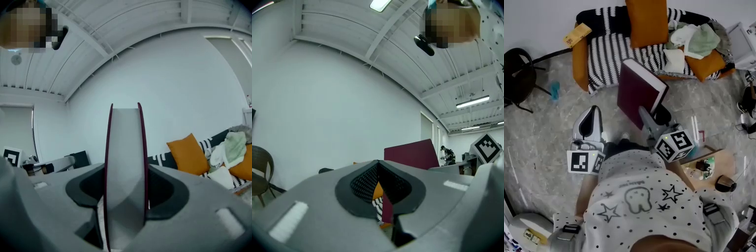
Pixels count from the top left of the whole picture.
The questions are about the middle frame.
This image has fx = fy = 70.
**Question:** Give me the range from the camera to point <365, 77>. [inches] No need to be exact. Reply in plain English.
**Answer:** In this image, the depth of point <365, 77> is roughly 51 inches.

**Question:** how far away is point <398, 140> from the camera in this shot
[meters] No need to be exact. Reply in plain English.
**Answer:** The range from the camera to point <398, 140> is 1.48 meters.

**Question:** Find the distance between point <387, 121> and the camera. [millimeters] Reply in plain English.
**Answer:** Point <387, 121> sits 1405 millimeters from the camera.

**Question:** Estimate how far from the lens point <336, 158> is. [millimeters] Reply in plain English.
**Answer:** The depth of point <336, 158> is 874 millimeters.

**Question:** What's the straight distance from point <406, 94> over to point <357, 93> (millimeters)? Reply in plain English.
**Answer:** The real-world distance between point <406, 94> and point <357, 93> is approximately 1399 millimeters.

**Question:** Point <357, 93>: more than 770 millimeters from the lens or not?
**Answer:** yes

